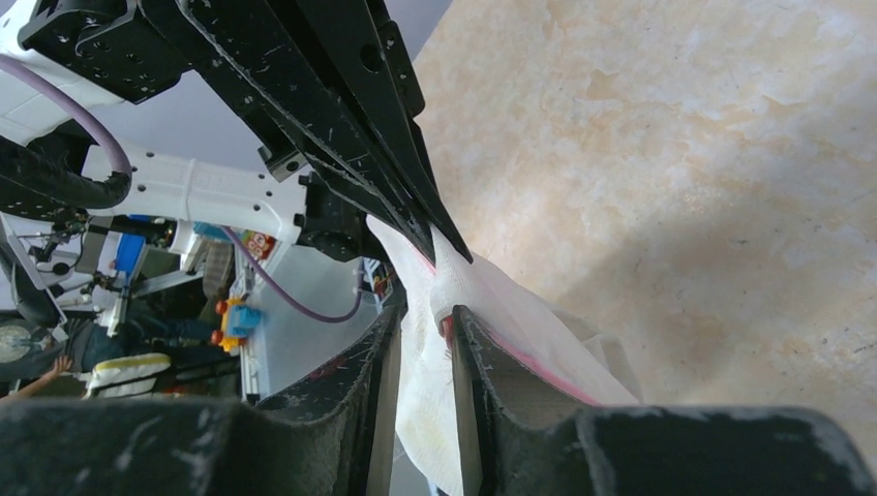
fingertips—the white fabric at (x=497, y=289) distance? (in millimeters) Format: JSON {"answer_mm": 42}
